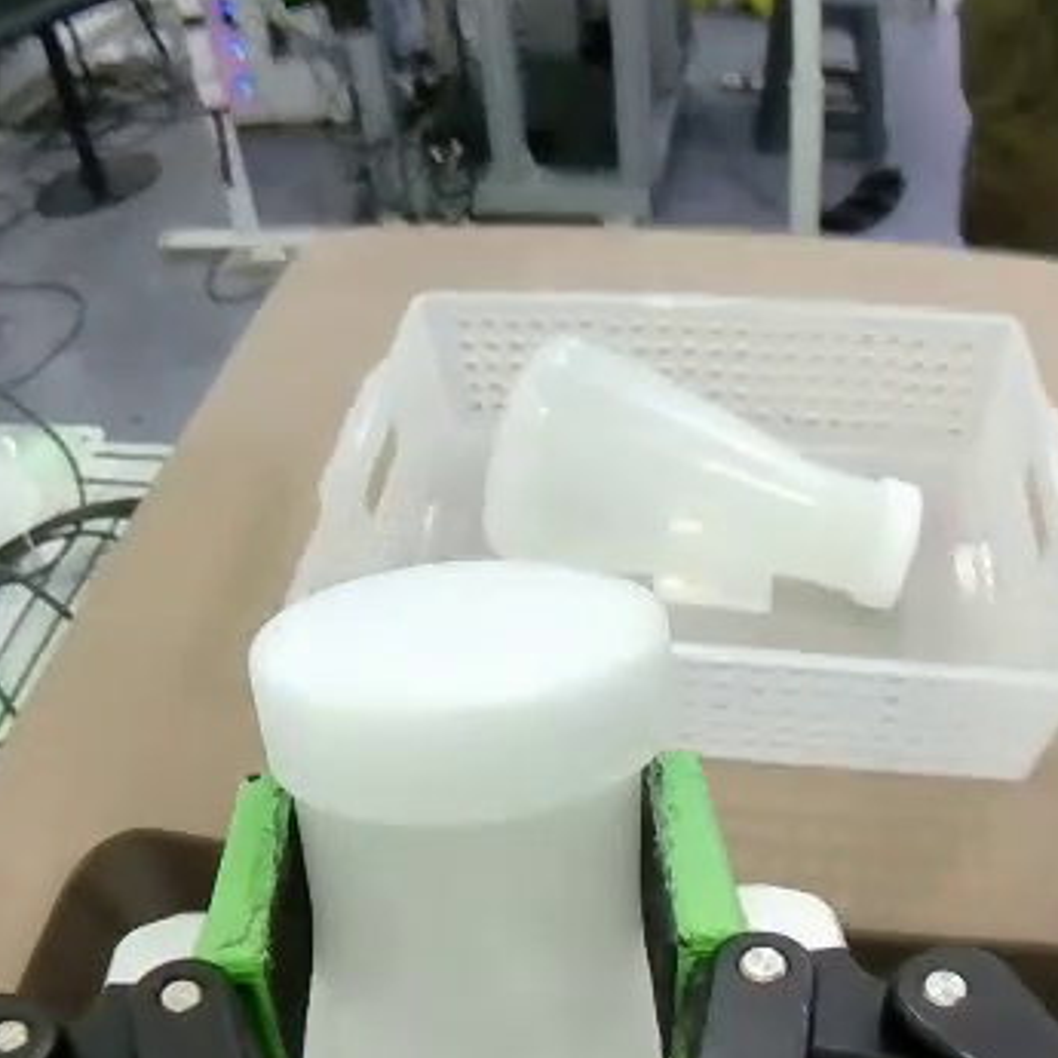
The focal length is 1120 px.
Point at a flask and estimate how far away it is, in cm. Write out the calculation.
Location: (688, 510)
Endpoints: (496, 435), (916, 548)
Size in the image = √((916 - 496)² + (548 - 435)²) = 435 px
Actual size ≈ 16.8 cm
Distance from the camera = focal length · actual size / size in the image = 1120 · 16.8 / 435 = 43.3 cm
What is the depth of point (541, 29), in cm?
245.6
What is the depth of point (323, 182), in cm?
261.6
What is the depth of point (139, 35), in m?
3.807
